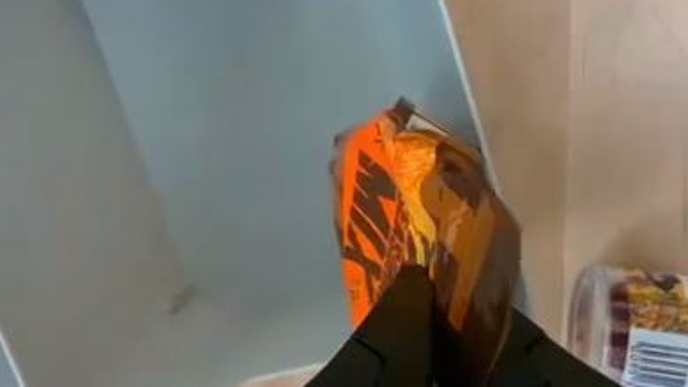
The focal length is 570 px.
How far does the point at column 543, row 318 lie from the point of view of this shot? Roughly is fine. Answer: About 8 inches.
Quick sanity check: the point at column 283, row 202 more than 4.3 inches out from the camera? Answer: Yes.
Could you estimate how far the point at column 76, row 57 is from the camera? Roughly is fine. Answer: About 8 inches.
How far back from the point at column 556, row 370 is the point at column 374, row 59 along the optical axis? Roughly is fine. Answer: About 5 inches.
